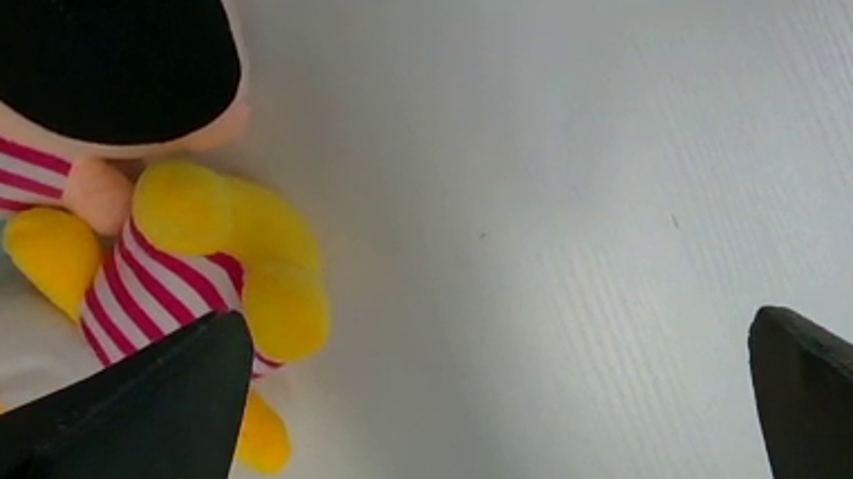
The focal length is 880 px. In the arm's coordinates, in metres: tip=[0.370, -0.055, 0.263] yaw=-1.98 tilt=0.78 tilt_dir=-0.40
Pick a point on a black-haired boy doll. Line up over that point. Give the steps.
Black-haired boy doll: at (88, 19)
Spot straight below the gripper: (509, 215)
Offset right in the picture: about -0.146 m
Offset up in the picture: about 0.077 m
Picture right, in the arm's axes = (cos(yaw), sin(yaw)) = (cos(-1.98), sin(-1.98)) = (-0.398, -0.917)
Picture up, in the arm's axes = (-sin(yaw), cos(yaw)) = (0.917, -0.398)
Move = offset right * picture right + offset up * picture up = -0.146 * (-0.398, -0.917) + 0.077 * (0.917, -0.398) = (0.129, 0.103) m
New position = tip + move = (0.370, -0.055) + (0.129, 0.103) = (0.499, 0.048) m
Distance to move = sqrt(0.129^2 + 0.103^2) = 0.165 m
Lined up before moving (within 0.02 m)? 0.165 >= 0.02, so no
